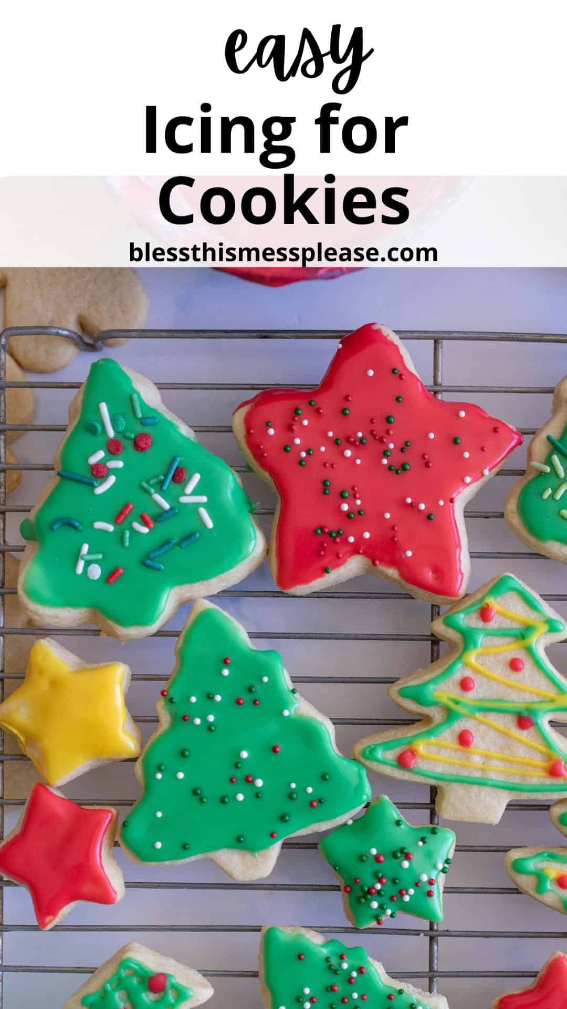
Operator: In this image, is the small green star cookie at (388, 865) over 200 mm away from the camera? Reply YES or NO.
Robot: YES
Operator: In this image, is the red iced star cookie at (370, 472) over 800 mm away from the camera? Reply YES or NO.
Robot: NO
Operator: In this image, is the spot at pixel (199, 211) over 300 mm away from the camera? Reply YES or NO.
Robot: YES
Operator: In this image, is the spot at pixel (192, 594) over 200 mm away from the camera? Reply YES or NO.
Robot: YES
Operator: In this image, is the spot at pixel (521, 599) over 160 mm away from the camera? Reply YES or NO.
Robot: YES
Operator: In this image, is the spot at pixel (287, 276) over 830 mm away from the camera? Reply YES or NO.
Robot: NO
